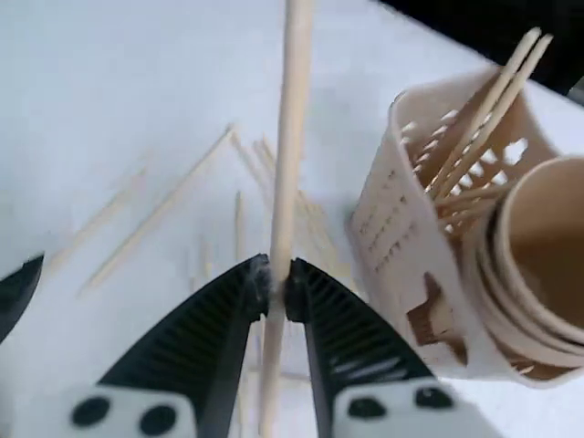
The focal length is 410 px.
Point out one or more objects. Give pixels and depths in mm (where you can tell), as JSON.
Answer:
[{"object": "wooden chopstick", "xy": [290, 128]}, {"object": "pale slotted basket", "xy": [402, 228], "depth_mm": 233}]

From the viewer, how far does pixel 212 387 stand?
0.273ft

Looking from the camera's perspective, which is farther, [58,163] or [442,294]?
[58,163]

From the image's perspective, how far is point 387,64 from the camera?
0.43 meters

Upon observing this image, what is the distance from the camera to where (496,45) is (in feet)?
2.20

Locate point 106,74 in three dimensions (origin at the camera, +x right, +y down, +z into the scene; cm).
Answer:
(-19.6, -14.6, 41.7)

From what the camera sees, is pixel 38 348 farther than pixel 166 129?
No

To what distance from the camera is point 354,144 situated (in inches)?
15.54

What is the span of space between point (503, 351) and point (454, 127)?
0.13 meters

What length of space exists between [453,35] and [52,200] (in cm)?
64.4

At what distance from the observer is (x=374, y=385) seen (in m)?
0.08

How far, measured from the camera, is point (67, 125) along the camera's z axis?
393 mm

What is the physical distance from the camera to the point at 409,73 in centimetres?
42.7

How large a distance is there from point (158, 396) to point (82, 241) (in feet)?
1.03

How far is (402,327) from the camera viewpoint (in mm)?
286

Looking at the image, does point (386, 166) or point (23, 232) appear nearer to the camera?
point (386, 166)

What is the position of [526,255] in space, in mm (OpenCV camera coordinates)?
(121, 20, 222)

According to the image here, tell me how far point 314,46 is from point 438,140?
238 millimetres
